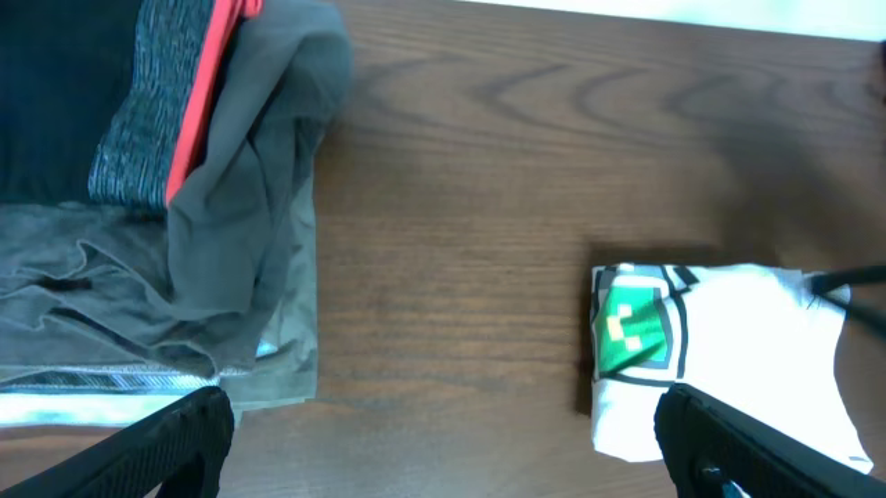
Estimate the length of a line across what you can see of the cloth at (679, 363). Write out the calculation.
True size ~ 17.9 cm
Edges: (595, 361), (832, 369)
Size in the image = sqrt((832 - 595)**2 + (369 - 361)**2) = 237 px
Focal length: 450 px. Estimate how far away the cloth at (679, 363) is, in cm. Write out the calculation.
Depth = focal length * true size / size in the image = 450 * 17.9 / 237 = 34.0 cm
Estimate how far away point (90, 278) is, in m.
0.231
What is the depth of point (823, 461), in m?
0.062
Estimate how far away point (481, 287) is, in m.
0.352
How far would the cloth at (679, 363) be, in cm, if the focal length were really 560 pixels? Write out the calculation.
Depth = focal length * true size / size in the image = 560 * 17.9 / 237 = 42.3 cm
